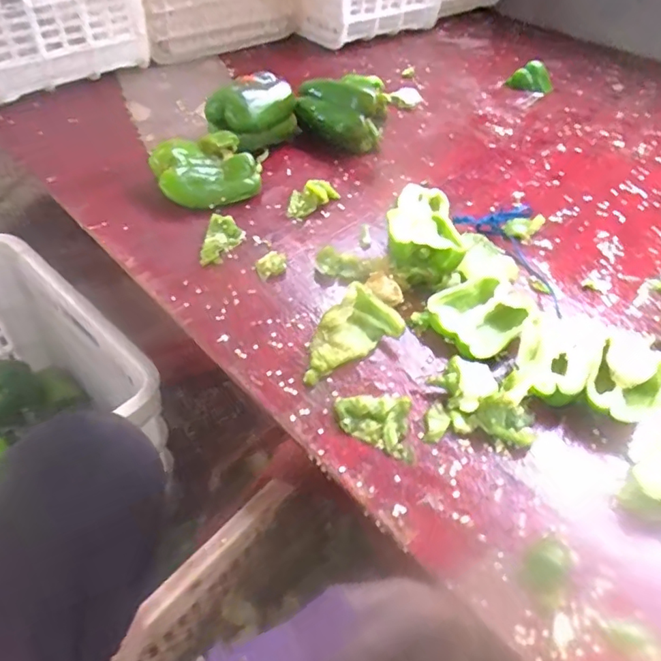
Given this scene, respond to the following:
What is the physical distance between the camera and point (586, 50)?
104.1 cm

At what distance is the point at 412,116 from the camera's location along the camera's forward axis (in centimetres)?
87.9

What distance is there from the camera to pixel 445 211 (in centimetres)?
65.0

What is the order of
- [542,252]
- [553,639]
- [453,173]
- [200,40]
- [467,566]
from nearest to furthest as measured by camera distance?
1. [553,639]
2. [467,566]
3. [542,252]
4. [453,173]
5. [200,40]

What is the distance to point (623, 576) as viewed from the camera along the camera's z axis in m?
0.379

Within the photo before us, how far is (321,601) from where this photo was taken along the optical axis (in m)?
0.296

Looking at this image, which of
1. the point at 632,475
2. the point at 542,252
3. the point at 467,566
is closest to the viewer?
the point at 467,566

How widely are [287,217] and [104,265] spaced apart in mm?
639

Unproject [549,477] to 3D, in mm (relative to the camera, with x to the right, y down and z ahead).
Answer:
(181, 121, 436)

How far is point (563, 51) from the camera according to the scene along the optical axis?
1043mm

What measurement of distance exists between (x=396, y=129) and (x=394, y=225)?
334 millimetres

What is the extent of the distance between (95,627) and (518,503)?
1.107 feet

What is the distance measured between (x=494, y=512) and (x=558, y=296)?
0.285 meters

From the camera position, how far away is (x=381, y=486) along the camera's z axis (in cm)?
42.6

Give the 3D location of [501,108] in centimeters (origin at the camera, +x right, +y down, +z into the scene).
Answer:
(30.1, -39.1, 93.9)

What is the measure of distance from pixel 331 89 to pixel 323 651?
71.2 cm

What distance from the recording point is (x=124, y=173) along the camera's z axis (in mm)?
699

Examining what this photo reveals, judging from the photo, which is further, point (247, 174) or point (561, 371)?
point (247, 174)

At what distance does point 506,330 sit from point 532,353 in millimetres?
43

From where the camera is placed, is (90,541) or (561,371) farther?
(561,371)

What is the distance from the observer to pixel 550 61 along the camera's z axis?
3.378ft

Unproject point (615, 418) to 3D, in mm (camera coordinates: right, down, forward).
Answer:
(241, 74, 446)

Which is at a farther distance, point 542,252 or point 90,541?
point 542,252
